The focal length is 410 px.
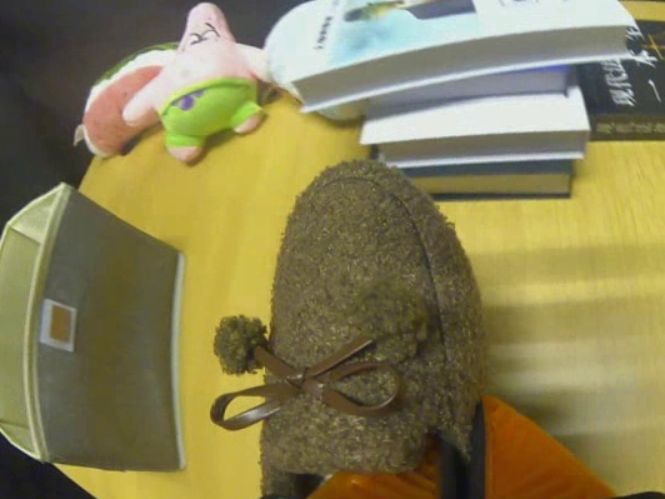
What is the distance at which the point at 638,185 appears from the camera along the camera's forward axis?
0.857 ft

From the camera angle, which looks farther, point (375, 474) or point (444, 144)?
point (444, 144)

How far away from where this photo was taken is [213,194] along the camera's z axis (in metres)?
0.489

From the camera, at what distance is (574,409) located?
22.1 centimetres

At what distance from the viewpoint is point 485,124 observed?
0.869 feet

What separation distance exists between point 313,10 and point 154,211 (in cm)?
36.1

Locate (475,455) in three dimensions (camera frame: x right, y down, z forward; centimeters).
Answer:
(3.4, 6.6, 9.5)

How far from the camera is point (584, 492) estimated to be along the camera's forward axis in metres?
0.066

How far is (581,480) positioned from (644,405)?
199mm

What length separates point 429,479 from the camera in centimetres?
9.3

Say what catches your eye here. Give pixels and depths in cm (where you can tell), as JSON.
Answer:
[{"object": "box", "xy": [83, 338]}, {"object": "plush toy", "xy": [180, 95], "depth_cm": 44.7}, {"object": "shoe", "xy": [376, 313], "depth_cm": 12.3}, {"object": "bow", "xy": [300, 385], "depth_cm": 12.1}, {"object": "books", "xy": [469, 89], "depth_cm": 26.8}]

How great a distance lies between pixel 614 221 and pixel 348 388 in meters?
0.265

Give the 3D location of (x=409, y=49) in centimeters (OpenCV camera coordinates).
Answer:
(4.1, -15.0, 23.7)

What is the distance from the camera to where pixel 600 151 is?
0.289 metres

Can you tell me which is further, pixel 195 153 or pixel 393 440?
pixel 195 153

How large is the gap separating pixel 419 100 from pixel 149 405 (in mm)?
393

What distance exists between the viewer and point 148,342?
371 millimetres

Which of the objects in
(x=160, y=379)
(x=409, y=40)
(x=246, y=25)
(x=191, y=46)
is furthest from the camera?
(x=246, y=25)
